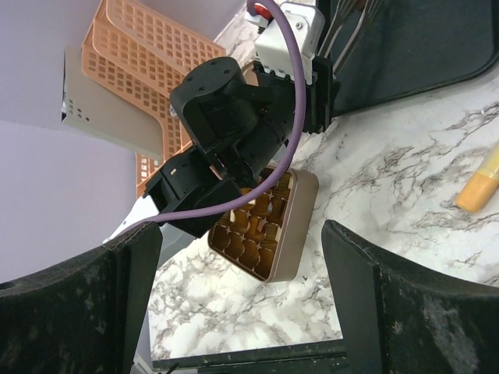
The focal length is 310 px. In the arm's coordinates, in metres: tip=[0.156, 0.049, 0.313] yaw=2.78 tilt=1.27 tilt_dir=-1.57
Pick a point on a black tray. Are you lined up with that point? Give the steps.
Black tray: pixel (422, 46)
Where the gripper would land, going straight down: (449, 244)
Gap right in the image: about 0.010 m, ignoring height (the point only appears left of the landing spot because of the viewpoint)
Gap up in the image: about 0.252 m
Image right, in the arm's axes = (cos(yaw), sin(yaw)) = (cos(2.78), sin(2.78)) = (-0.935, 0.354)
Image up, in the arm's axes = (-sin(yaw), cos(yaw)) = (-0.354, -0.935)
Move = gap right * image right + gap up * image up = 0.010 * (-0.935, 0.354) + 0.252 * (-0.354, -0.935) = (-0.099, -0.232) m
New position = tip + move = (0.156, 0.049) + (-0.099, -0.232) = (0.057, -0.183) m
Distance to move = sqrt((-0.099)^2 + (-0.232)^2) = 0.252 m
Lined up (within 0.02 m)? 0.252 >= 0.02, so no
